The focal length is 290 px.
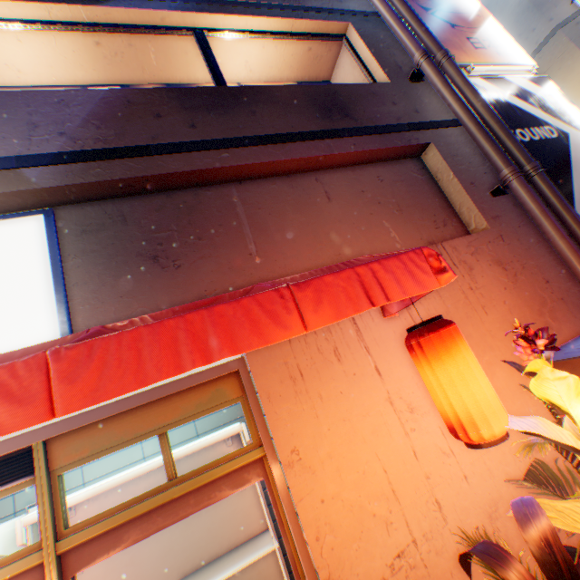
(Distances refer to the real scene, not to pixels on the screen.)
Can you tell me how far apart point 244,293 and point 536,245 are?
4277 mm

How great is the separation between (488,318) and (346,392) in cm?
205

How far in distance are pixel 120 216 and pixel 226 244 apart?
3.83 ft

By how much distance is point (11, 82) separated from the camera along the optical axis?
4.36 metres

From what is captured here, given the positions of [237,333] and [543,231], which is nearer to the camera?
[237,333]

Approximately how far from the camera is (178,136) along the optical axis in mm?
3424

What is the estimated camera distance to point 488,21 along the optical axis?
646 centimetres

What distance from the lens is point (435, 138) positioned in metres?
4.59

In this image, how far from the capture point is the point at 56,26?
394 centimetres

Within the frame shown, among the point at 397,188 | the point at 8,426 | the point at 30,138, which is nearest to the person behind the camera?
the point at 8,426

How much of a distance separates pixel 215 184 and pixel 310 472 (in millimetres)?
3255

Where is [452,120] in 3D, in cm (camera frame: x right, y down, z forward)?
(275, -288, 491)

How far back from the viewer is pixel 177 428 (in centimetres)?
397

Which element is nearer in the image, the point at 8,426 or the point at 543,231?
the point at 8,426

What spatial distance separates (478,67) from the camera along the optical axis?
5324mm

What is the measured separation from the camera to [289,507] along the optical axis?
2.34m

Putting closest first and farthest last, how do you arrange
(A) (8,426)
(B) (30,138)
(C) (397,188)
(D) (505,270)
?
(A) (8,426)
(B) (30,138)
(D) (505,270)
(C) (397,188)

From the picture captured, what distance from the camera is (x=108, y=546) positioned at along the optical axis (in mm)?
2070

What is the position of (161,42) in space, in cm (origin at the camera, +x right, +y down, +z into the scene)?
(-203, -392, 459)

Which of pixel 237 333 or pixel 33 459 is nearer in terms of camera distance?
pixel 237 333

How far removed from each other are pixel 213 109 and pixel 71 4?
2457 mm

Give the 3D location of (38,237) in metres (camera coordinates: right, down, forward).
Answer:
(-2.45, -0.51, 2.83)

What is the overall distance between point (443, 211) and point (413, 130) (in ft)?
4.51
